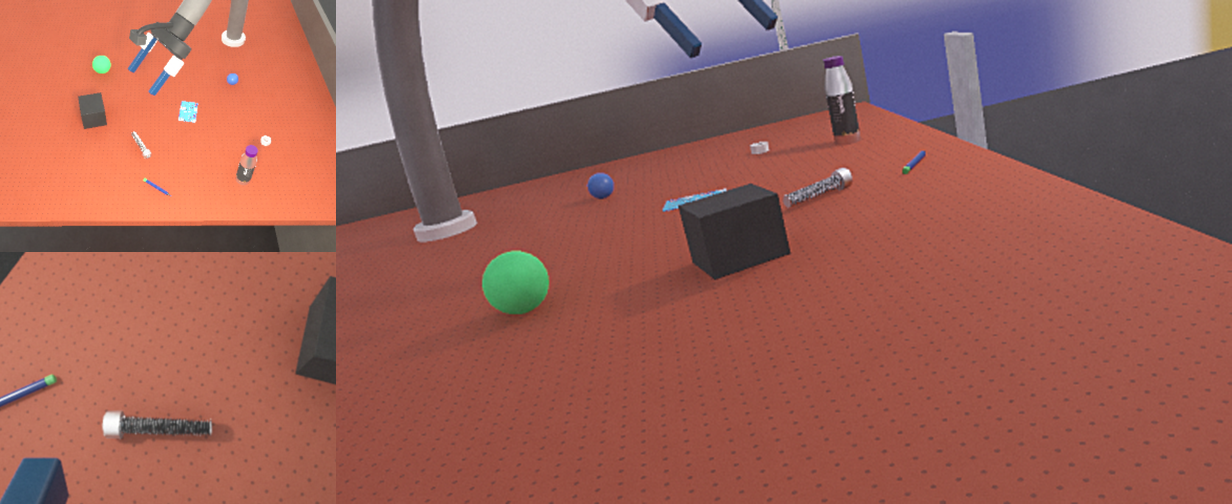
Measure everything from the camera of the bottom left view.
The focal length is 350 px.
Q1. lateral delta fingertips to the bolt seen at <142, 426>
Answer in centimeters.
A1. Left: 4.5 cm.

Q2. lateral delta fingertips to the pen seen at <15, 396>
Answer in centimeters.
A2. Left: 17.2 cm.

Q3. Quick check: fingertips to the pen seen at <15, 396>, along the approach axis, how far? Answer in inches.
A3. 7.6 in.

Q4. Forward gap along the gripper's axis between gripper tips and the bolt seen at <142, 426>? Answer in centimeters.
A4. 15.9 cm.

